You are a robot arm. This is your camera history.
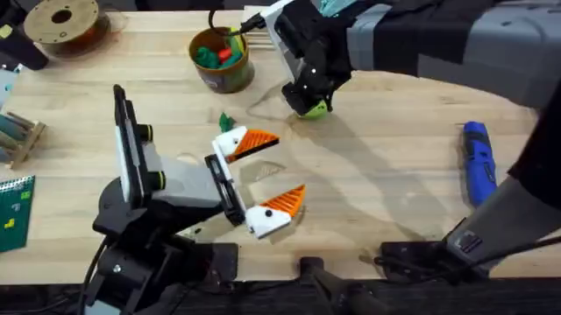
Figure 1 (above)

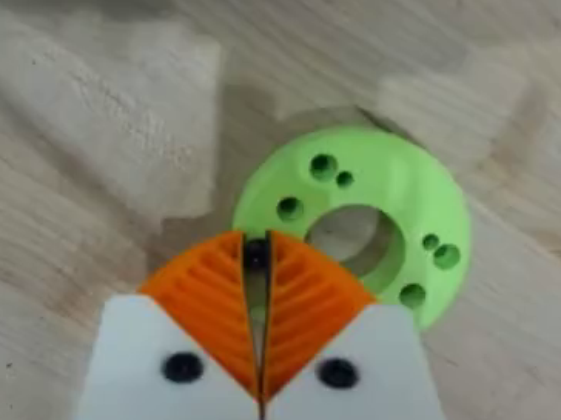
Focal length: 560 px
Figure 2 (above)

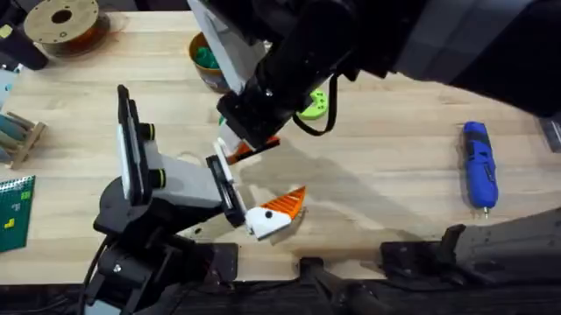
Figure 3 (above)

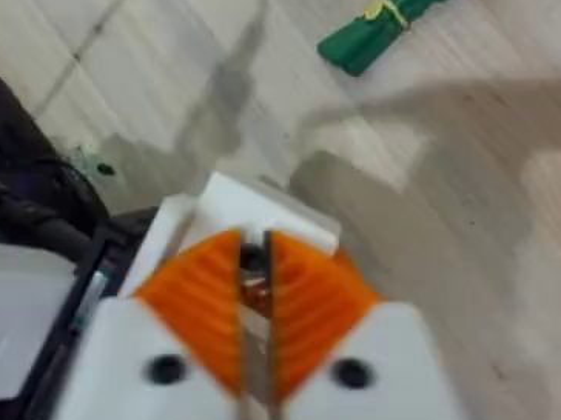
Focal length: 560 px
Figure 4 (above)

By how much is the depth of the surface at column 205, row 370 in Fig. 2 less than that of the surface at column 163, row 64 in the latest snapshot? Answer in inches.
9.7 inches.
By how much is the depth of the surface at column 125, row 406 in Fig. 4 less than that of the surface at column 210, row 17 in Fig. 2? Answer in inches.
3.6 inches.
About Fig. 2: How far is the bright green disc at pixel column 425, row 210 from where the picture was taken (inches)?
About 8.0 inches.
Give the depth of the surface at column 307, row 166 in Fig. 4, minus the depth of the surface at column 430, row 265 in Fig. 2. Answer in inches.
6.4 inches.
